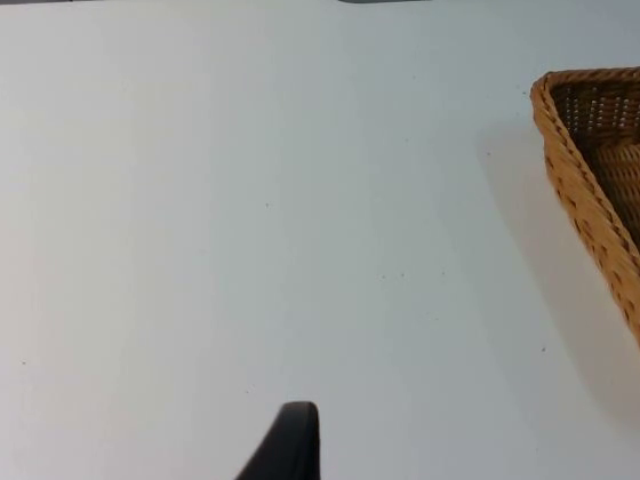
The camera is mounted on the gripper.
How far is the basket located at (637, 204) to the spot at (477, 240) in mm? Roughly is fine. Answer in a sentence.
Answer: The actual distance between the basket located at (637, 204) and the spot at (477, 240) is close to 136 millimetres.
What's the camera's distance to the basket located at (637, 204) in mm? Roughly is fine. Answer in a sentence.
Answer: The camera sees the basket located at (637, 204) at a depth of 556 millimetres.
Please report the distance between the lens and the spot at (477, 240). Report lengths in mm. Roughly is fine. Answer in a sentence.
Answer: The z-distance from the camera to the spot at (477, 240) is 537 millimetres.
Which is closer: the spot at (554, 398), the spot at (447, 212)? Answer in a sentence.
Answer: Of the two, the spot at (554, 398) and the spot at (447, 212), the one nearest the camera is the spot at (554, 398).
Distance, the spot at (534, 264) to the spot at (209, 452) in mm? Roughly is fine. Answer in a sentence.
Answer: The vector from the spot at (534, 264) to the spot at (209, 452) has a length of 271 millimetres.
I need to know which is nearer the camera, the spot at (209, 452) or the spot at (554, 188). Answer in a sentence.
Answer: Between the spot at (209, 452) and the spot at (554, 188), the lens is nearest to the spot at (209, 452).
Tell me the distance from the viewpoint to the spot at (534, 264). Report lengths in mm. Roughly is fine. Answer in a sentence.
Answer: The distance from the camera to the spot at (534, 264) is 523 millimetres.
